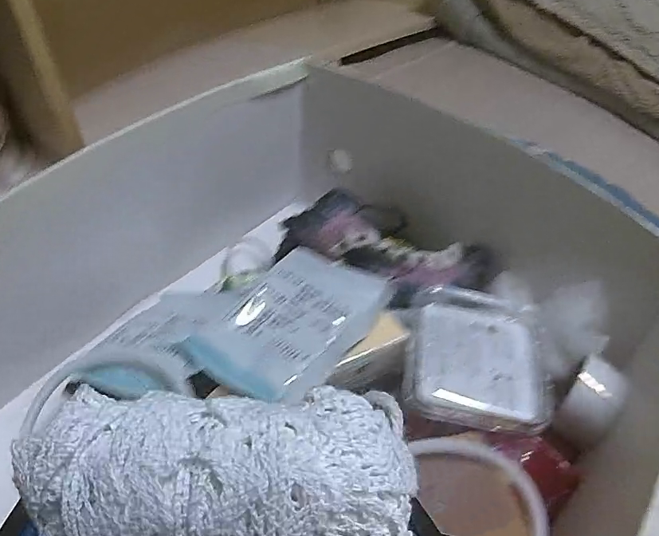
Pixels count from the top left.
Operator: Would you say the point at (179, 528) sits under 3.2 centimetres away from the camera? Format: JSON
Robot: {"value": false}
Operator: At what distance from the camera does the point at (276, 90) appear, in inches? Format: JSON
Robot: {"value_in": 10.8}
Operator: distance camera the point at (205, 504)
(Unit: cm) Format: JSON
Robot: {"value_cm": 7.6}
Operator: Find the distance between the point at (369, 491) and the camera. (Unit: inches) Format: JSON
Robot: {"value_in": 3.2}
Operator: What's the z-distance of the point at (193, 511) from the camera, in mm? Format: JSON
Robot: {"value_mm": 75}
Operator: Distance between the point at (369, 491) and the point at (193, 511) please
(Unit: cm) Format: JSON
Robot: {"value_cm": 3.2}
